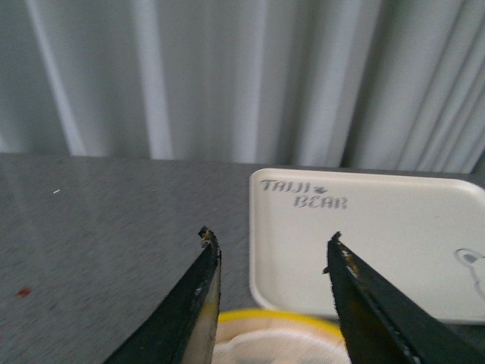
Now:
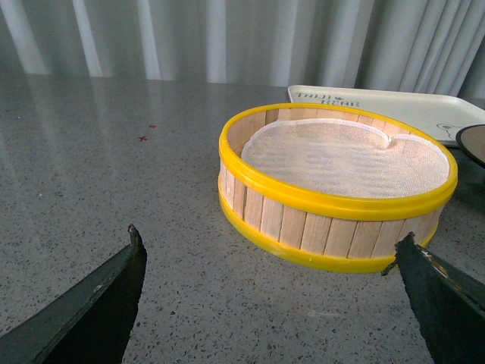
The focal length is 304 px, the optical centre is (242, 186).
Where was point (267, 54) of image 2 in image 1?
[227, 121]
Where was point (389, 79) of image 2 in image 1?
[386, 153]
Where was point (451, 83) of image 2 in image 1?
[464, 158]
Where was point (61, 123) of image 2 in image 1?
out of view
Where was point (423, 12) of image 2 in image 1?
[434, 79]
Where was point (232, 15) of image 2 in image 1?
[174, 76]
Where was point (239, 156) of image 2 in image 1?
out of view
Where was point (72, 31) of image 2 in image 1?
out of view
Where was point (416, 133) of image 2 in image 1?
out of view
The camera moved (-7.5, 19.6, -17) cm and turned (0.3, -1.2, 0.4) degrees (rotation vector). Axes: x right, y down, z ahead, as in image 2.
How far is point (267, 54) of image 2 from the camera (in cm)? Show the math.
Same point in image 1: (227, 121)
Lens distortion: small
Corrected for the turn = (227, 121) rotated by (-0.3, 1.2, -0.4) degrees = (233, 123)
Parallax in y = 123 - 54 = 69 px
Pixels from centre = 123 - 186 = -63 px
Depth = (focal length × move down - pixels from centre × move ahead) / parallax = (304 × 19.6 - (-63) × (-17)) / 69 = (5958.4 - 1071) / 69 = 4887.4 / 69 = 70.8 cm
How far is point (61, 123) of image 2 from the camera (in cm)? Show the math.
Same point in image 1: out of view, so can't triangulate
Depth ≈ 46.8 cm
